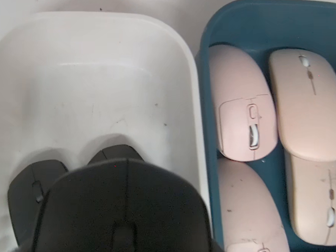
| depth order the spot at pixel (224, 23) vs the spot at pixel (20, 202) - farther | spot at pixel (224, 23) |
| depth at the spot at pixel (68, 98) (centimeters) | 23.2 |
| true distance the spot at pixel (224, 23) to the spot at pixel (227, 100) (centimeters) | 6.2 |
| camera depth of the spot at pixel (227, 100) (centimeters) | 24.1 |
